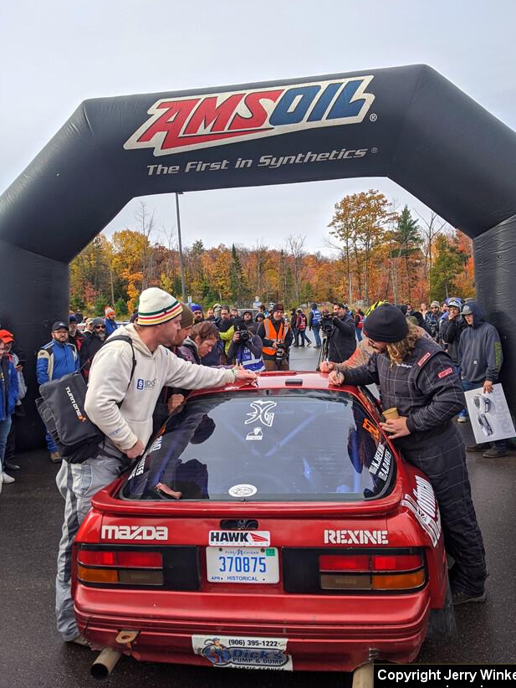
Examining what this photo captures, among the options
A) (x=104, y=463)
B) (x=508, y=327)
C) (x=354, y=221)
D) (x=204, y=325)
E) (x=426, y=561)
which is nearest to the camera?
(x=426, y=561)

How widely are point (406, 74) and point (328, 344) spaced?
15.4 ft

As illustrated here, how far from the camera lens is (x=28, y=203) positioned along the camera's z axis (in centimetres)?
664

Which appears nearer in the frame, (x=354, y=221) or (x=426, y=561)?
(x=426, y=561)

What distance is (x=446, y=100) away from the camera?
5938mm

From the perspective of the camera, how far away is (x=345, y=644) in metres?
2.00

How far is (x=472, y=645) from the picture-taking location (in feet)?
9.03

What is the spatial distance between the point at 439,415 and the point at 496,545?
181cm

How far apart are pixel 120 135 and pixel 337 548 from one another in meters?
5.83

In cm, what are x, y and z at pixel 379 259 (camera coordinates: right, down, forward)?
(1163, -806, 4921)

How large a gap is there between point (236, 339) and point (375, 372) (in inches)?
185

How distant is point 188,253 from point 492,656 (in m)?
66.2

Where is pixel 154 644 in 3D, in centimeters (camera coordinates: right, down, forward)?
(-43, 124, 213)

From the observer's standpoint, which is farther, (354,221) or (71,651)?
(354,221)

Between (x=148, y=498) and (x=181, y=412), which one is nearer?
(x=148, y=498)

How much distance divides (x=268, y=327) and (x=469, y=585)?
750 cm

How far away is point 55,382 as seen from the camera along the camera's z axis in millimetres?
2812

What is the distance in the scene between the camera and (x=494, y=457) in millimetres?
6248

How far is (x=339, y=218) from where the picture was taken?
48.3m

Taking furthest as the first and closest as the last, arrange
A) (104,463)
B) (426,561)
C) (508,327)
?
(508,327) > (104,463) > (426,561)

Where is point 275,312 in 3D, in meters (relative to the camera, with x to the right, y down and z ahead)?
(0.35, -0.62, 10.24)

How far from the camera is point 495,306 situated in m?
6.52

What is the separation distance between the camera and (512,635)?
9.27 ft
